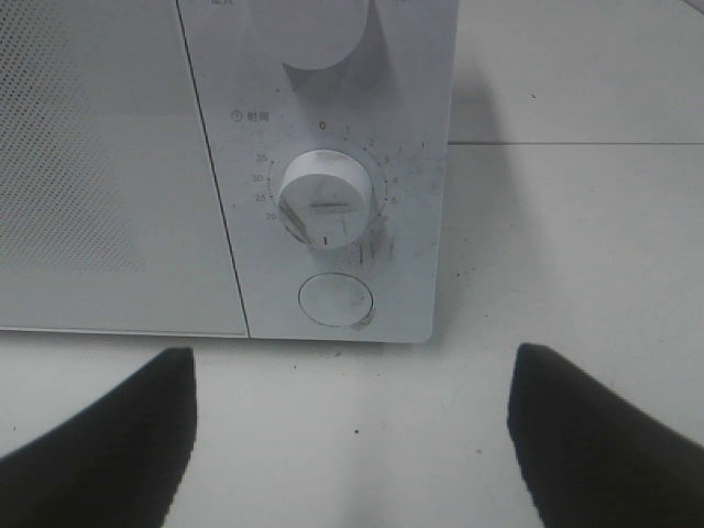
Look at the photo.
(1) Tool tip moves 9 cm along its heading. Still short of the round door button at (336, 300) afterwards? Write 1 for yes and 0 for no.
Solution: 1
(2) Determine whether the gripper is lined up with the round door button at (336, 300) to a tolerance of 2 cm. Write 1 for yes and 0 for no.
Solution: 0
